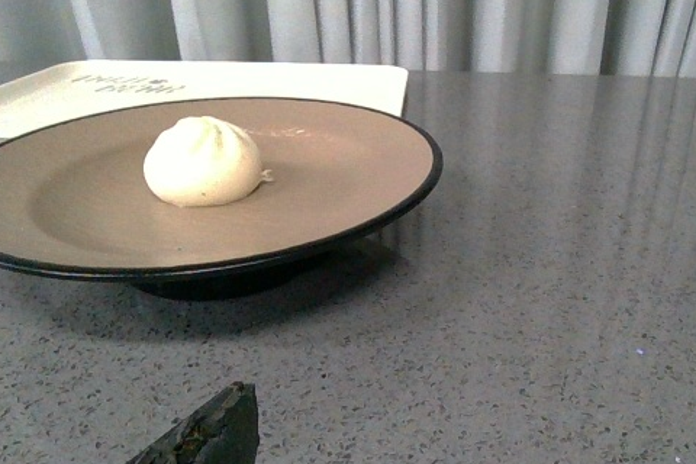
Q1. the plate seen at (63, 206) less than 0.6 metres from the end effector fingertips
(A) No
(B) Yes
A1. (B)

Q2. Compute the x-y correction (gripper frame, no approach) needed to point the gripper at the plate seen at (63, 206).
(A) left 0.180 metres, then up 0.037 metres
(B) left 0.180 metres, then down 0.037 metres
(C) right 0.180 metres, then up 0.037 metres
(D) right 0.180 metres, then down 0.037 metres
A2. (B)

